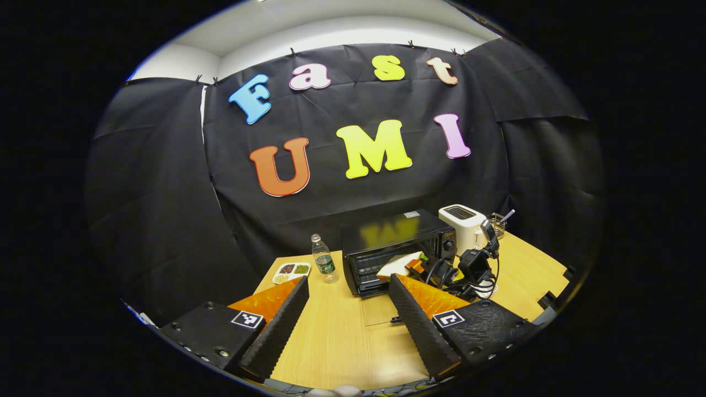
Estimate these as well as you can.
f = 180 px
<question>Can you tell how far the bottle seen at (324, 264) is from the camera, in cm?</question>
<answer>approx. 51.4 centimetres</answer>
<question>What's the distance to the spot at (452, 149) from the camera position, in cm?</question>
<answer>approx. 75.0 centimetres</answer>
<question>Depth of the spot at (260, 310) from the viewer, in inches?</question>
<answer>approx. 3.0 inches</answer>
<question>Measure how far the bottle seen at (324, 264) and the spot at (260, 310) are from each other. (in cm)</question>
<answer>approx. 46.1 centimetres</answer>
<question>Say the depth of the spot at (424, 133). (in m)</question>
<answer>approx. 0.750 metres</answer>
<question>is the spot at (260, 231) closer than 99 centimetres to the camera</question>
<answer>yep</answer>
